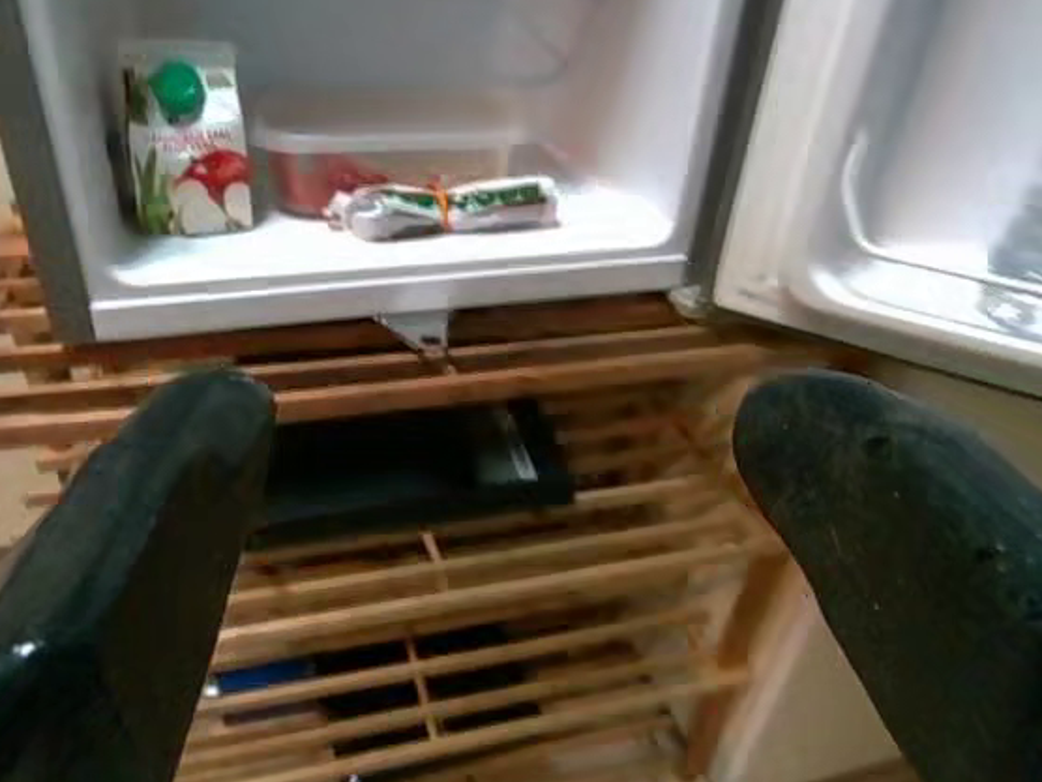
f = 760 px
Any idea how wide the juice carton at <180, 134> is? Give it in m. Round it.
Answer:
0.07 metres.
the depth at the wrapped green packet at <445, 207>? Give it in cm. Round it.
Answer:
48 centimetres.
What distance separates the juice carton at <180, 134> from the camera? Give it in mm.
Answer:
438 millimetres.
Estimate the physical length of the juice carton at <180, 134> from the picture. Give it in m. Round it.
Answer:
0.11 metres.
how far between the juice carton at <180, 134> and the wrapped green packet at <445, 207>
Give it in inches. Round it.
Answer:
6 inches.
